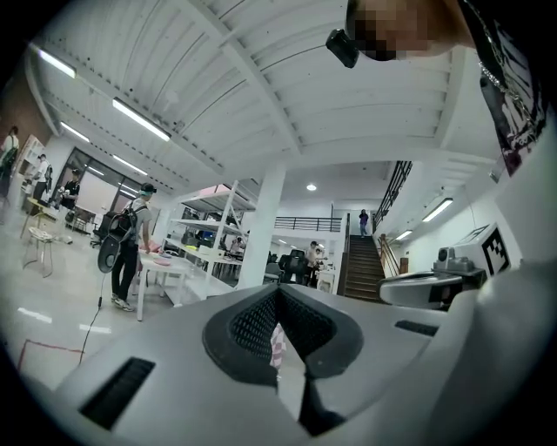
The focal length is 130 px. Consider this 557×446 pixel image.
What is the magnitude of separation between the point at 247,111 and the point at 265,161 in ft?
3.027

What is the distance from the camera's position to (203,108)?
139.7 cm

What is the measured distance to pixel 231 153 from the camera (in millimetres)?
2362

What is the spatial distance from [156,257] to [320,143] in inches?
114.91

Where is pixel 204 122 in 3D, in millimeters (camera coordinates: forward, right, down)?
(1652, -1146, -1579)

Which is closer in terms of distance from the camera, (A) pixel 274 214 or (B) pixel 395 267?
(A) pixel 274 214

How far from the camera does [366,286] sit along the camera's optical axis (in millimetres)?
2887

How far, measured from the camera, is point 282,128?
1.433 meters

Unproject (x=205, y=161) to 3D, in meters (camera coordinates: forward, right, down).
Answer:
(2.472, -1.515, -1.272)

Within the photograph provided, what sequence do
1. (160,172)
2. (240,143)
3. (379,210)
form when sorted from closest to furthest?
(240,143)
(160,172)
(379,210)

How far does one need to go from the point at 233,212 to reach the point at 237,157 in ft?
4.936

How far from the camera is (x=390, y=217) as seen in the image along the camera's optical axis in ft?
10.596

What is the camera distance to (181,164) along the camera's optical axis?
2919mm

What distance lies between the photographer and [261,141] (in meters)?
1.967

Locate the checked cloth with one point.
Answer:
[277, 341]

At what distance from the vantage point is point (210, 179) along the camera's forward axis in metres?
3.264

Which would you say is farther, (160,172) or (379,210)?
(379,210)

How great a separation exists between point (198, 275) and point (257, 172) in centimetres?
205.4
